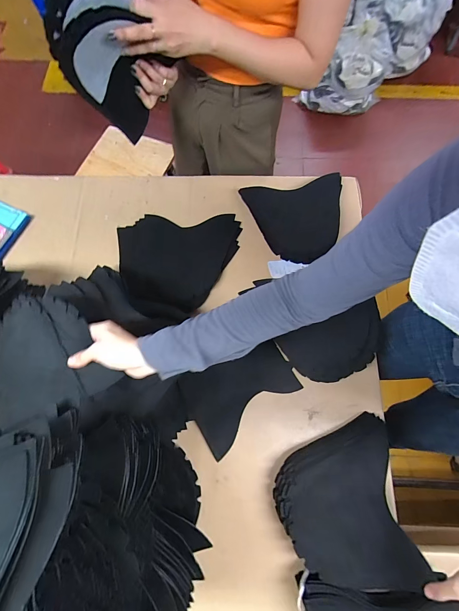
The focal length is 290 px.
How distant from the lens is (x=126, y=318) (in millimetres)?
504

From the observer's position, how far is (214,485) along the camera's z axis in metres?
0.575

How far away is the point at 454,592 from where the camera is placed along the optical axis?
15.10 inches

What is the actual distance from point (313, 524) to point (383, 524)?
0.123m

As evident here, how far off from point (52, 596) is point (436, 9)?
2.396 meters

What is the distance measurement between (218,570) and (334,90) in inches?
80.80

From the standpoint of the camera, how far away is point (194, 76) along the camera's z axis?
0.591m

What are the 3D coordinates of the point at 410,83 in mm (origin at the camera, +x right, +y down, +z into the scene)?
(1056, -1296, 1701)

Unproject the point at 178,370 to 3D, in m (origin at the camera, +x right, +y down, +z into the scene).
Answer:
(-0.073, 0.094, 0.421)

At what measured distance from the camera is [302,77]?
540 millimetres

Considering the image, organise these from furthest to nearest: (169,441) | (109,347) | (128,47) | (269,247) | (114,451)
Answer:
(269,247) > (169,441) > (128,47) > (109,347) > (114,451)

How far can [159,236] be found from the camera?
0.726 meters

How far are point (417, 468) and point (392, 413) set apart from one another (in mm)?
597

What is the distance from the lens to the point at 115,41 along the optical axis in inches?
17.46

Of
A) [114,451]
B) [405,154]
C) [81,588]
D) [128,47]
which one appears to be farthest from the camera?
[405,154]

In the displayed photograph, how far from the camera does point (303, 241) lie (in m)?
0.675

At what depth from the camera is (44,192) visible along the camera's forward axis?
30.20 inches

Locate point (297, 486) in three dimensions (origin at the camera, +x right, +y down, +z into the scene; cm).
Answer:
(12.3, 32.9, 52.8)

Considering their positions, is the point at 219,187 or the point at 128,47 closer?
the point at 128,47

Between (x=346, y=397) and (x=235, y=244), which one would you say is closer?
(x=346, y=397)

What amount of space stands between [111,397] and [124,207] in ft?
1.687

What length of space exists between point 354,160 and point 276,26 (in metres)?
1.406
